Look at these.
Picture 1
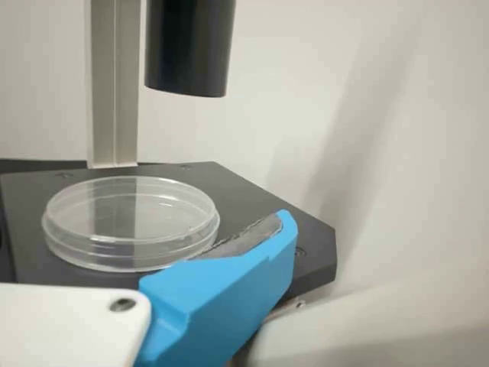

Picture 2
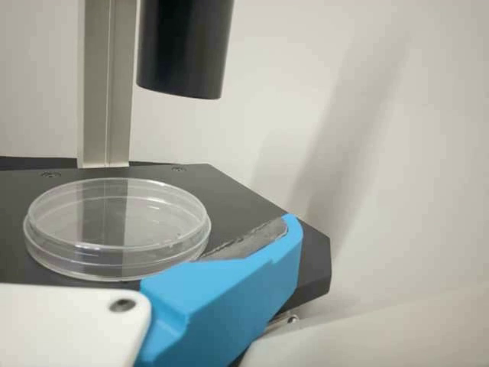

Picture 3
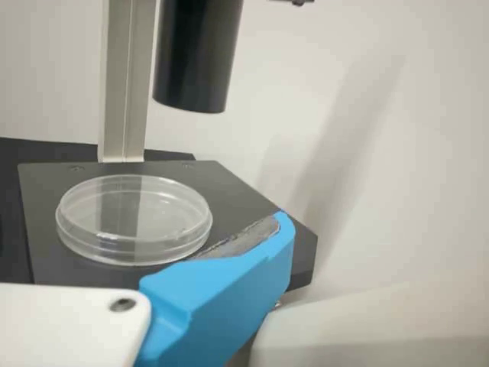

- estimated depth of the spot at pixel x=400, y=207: 44.8 cm
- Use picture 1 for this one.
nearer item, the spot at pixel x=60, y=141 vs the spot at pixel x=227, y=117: The spot at pixel x=227, y=117
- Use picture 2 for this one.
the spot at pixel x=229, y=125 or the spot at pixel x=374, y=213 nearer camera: The spot at pixel x=374, y=213
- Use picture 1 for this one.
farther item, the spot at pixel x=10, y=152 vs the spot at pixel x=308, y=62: The spot at pixel x=10, y=152
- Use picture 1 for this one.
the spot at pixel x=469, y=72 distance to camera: 37.4 cm
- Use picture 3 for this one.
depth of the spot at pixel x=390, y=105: 43.7 cm
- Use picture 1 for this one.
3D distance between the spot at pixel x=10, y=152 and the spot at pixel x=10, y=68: 17.6 cm
